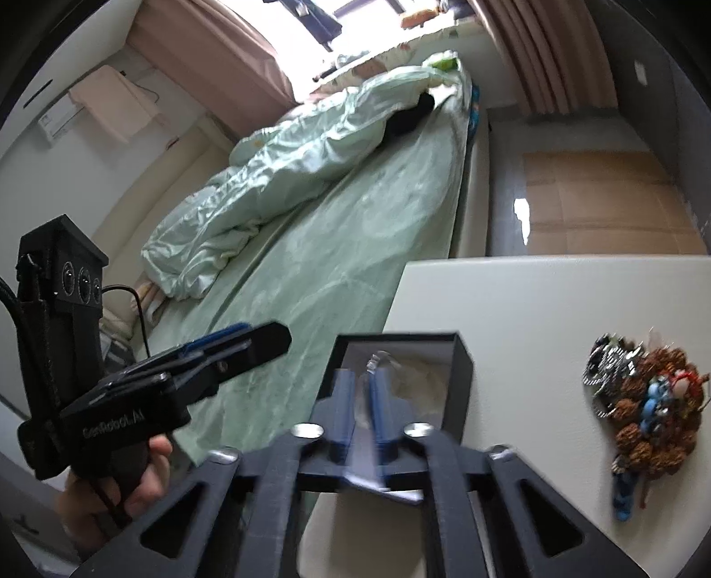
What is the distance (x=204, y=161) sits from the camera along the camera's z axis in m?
1.857

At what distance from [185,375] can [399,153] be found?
565mm

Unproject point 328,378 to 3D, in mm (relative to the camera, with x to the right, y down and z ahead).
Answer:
(-22, 71, 212)

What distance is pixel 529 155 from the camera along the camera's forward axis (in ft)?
3.044

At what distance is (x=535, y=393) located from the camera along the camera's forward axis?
6.27 inches

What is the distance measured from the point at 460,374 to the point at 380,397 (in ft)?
0.293

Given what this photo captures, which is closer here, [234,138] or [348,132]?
[348,132]

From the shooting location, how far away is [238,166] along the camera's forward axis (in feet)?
4.227

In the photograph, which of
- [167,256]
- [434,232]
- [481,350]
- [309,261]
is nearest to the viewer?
[481,350]

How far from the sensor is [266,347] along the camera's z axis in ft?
0.408

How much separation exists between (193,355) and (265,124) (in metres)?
2.126

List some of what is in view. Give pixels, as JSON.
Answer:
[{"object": "small clear packet", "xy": [375, 359]}]

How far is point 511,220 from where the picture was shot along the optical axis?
809 mm

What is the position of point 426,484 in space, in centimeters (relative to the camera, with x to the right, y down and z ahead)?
(1.9, 5.0, 5.7)

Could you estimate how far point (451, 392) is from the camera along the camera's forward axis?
14.6 centimetres

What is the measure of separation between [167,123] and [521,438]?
2.702 meters

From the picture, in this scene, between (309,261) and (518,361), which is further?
(309,261)

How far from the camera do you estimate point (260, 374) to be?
1.139 feet
